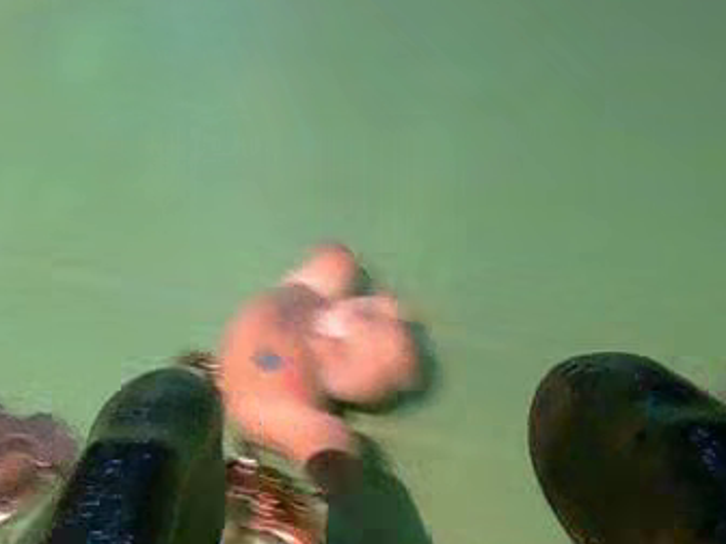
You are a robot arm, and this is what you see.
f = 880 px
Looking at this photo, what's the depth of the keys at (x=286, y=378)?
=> It's about 15.6 centimeters away.
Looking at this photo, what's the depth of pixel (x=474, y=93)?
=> It's about 20.8 centimeters away.
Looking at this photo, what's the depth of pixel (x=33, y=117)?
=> It's about 21.6 centimeters away.
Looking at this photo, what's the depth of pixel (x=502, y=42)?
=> It's about 21.7 centimeters away.
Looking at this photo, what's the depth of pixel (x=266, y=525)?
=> It's about 15.0 centimeters away.
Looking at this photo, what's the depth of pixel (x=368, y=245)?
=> It's about 18.4 centimeters away.
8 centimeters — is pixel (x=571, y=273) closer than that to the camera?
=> Nope
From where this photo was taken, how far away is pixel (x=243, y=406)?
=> Approximately 15.7 centimeters.
